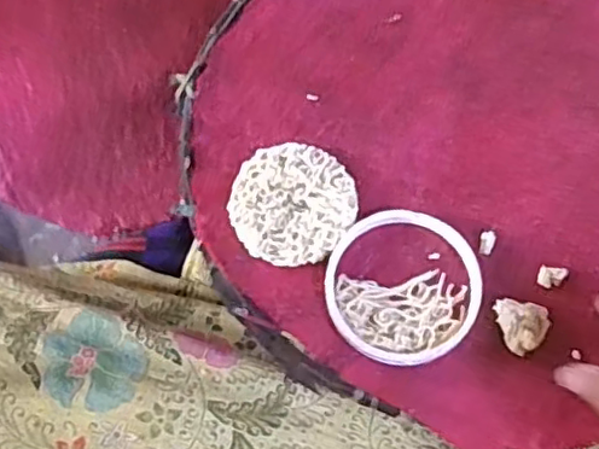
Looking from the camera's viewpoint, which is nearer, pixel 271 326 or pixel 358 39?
pixel 271 326

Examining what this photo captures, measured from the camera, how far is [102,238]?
653mm

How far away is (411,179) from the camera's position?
1.449ft

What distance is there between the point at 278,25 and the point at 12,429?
0.299m

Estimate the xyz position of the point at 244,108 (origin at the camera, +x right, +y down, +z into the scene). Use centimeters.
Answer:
(-3.4, -7.2, 45.7)

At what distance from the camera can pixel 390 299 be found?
16.38 inches

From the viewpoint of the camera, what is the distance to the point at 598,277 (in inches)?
16.46

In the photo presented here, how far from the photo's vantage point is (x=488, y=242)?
42.8cm

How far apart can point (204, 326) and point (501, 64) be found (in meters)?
0.262

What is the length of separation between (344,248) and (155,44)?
1.161 feet

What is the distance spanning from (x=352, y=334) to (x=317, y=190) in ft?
0.290

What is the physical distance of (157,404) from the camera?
1.494 feet

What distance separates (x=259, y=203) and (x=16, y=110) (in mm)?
348

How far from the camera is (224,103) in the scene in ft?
1.496

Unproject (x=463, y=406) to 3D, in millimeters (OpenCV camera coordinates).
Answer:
(87, 97, 390)

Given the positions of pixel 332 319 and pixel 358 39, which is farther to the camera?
pixel 358 39

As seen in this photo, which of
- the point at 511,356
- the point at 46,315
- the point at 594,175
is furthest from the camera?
the point at 46,315

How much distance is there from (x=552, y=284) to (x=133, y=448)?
0.870ft

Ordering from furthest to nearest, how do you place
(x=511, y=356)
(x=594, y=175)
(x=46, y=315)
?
(x=46, y=315)
(x=594, y=175)
(x=511, y=356)

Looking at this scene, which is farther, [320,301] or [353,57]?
[353,57]

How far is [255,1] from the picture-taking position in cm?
48.0

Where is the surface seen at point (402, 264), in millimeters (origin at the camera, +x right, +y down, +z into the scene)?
(60, 23, 425)

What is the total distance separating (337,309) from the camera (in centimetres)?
41.1
